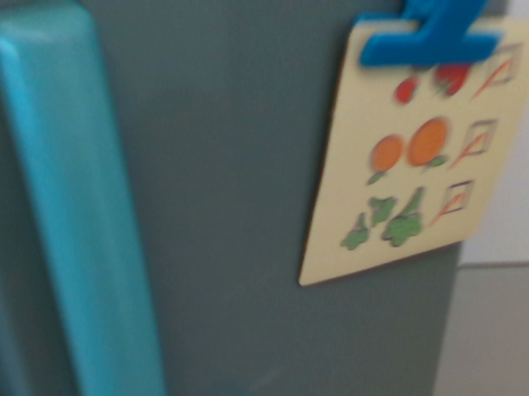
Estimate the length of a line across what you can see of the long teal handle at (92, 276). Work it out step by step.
Physical span ≈ 1.9 cm
Edge pixels: (55, 285), (143, 265)
Span in pixels = √((143 - 55)² + (285 - 265)²) = 90 px
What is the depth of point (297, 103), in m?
0.177
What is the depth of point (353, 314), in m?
0.233
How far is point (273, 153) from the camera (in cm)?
18.0
